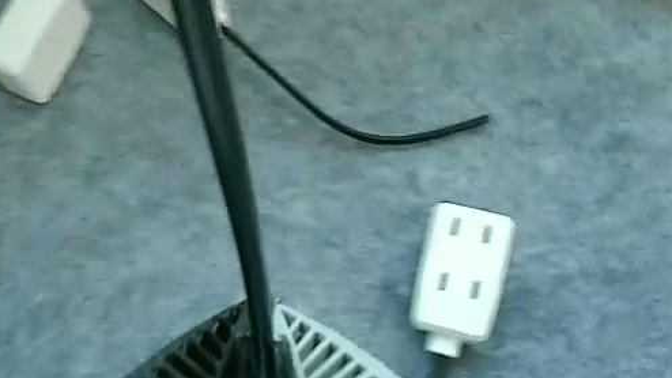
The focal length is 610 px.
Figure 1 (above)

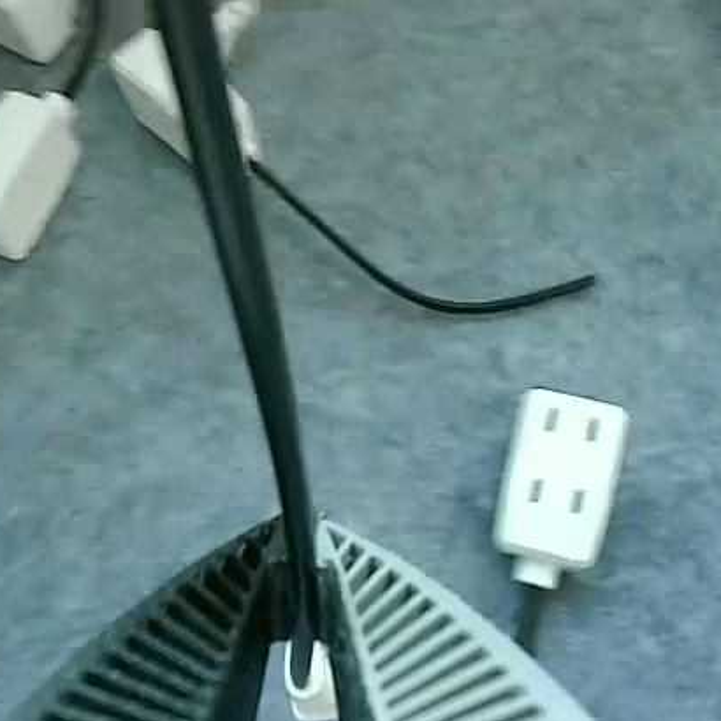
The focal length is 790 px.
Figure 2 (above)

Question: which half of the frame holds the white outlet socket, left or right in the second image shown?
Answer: right

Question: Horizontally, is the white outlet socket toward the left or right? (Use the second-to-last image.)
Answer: right

